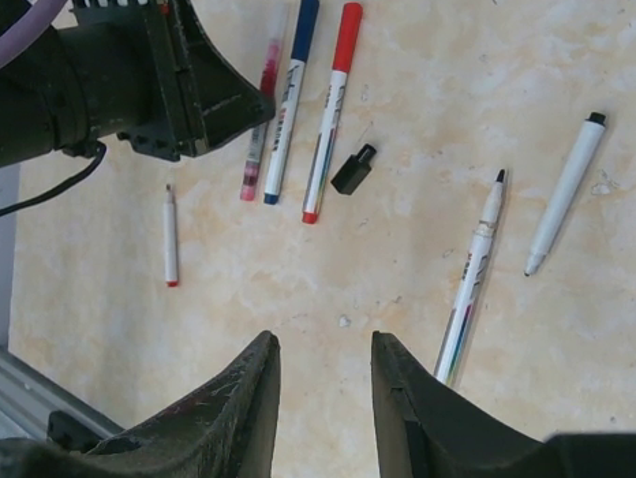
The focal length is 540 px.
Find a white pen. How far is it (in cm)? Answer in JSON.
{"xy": [594, 126], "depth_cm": 25.2}
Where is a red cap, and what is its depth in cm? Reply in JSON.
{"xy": [348, 32], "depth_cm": 33.4}
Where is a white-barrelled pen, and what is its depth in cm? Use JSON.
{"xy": [169, 212], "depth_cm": 45.4}
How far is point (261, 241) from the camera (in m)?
0.395
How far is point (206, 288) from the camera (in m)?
0.433
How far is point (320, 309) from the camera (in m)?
0.361
